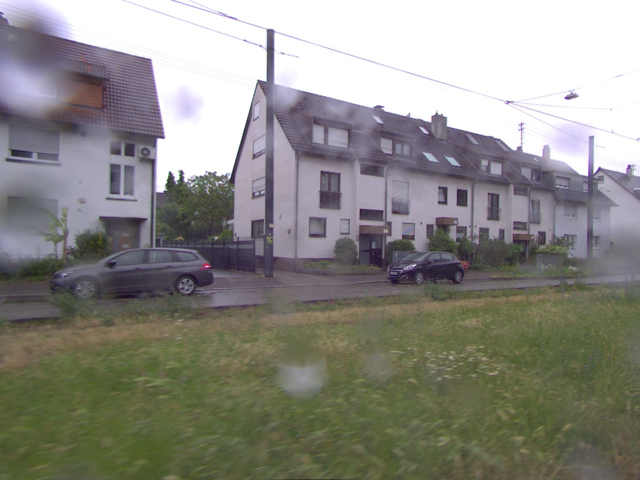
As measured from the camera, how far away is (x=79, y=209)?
1749 centimetres

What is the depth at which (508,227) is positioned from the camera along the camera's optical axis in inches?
1298

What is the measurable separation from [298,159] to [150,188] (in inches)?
333

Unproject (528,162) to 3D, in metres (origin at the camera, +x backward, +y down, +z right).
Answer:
(-35.57, -6.66, 18.68)

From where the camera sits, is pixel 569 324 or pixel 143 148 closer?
pixel 569 324

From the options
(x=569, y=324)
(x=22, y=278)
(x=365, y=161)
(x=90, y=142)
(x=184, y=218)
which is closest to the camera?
(x=569, y=324)

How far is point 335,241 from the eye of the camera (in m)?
23.3

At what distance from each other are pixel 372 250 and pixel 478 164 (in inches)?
515

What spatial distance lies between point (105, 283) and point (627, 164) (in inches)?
2512

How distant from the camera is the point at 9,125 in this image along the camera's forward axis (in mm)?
16275

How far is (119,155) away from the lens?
18.4m

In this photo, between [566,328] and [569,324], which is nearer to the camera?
[566,328]

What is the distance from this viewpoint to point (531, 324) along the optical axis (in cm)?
622

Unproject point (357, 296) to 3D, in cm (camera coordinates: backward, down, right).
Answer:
(-1043, 144, 98)

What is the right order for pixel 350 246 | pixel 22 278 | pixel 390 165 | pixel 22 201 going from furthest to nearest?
pixel 390 165 → pixel 350 246 → pixel 22 201 → pixel 22 278

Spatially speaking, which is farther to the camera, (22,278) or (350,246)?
(350,246)

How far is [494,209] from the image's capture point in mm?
32760

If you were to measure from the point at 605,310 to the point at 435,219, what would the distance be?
73.2 ft

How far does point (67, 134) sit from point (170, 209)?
5143 cm

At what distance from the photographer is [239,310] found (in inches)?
331

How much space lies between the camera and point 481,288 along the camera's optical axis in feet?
43.4

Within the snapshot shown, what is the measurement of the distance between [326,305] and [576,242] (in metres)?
39.0

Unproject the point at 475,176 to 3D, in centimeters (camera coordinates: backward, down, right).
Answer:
(-3117, -480, 1219)
